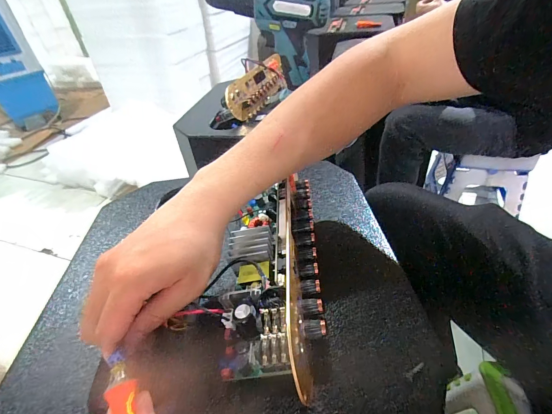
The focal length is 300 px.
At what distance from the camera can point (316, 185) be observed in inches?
16.42

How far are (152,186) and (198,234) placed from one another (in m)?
0.258

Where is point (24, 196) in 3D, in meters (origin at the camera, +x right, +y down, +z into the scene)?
(-1.208, -0.052, 1.493)

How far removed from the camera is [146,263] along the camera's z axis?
208 millimetres

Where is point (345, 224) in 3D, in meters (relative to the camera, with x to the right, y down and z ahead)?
(0.082, 0.020, 0.355)

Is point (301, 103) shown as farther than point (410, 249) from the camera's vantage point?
No

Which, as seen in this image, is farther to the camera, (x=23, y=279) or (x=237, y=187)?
(x=23, y=279)

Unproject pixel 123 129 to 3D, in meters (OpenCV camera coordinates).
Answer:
(-0.749, -0.383, 1.524)

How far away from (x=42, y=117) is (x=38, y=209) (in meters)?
1.159

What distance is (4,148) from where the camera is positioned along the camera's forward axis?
192.6 cm

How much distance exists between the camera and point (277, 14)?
46.8cm

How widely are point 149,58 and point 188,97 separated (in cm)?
38.9

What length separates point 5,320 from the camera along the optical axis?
99.6cm

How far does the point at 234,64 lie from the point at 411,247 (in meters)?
2.113

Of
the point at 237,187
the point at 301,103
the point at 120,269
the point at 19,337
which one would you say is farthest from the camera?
the point at 19,337

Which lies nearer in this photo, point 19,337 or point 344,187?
point 344,187

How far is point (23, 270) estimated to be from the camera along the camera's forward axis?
1.161m

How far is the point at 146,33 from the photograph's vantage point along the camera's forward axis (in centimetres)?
165.4

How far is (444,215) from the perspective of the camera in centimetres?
52.6

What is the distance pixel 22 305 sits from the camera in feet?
3.417

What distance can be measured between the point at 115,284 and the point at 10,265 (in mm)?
1346

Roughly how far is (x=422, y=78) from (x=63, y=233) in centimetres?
145.8

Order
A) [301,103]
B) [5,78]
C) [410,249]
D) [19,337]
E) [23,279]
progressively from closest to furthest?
[301,103] < [410,249] < [19,337] < [23,279] < [5,78]
